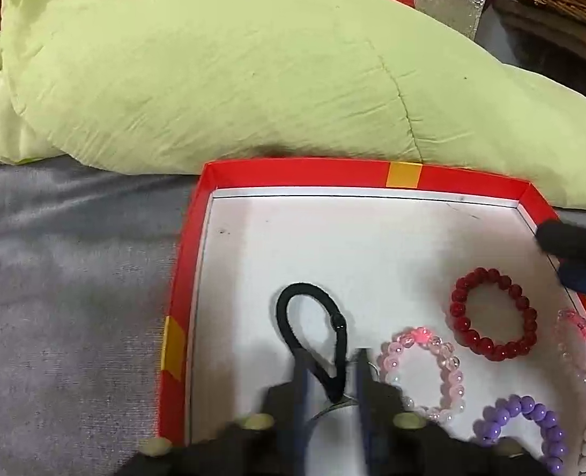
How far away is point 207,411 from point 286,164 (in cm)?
15.8

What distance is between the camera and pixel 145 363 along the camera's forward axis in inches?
6.03

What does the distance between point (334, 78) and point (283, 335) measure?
0.497 feet

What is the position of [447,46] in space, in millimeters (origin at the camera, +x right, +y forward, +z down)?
(107, 192, -145)

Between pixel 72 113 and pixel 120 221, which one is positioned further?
pixel 120 221

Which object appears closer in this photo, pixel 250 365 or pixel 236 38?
pixel 250 365

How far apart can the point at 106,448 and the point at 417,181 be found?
0.262m

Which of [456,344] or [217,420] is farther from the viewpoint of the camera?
[456,344]

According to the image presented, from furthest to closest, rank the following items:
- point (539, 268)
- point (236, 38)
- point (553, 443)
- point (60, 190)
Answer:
point (60, 190)
point (539, 268)
point (236, 38)
point (553, 443)

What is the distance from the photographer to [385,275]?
0.608 ft

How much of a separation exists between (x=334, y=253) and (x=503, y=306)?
113mm

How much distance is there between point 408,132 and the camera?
0.206 m

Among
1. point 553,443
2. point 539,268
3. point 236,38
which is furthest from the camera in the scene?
point 539,268

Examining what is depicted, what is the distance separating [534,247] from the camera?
0.210m

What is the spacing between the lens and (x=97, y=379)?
0.472ft

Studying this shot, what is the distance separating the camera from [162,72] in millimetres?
172

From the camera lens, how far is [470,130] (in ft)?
0.669

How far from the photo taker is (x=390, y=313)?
0.168 metres

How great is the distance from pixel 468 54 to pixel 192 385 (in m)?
0.281

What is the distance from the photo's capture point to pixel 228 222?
0.211 m

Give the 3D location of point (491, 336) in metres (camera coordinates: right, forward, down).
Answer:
(0.113, 0.157, 0.055)

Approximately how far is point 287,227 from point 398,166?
9.1 centimetres

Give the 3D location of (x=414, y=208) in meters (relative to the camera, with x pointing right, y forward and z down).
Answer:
(0.087, 0.226, -0.022)
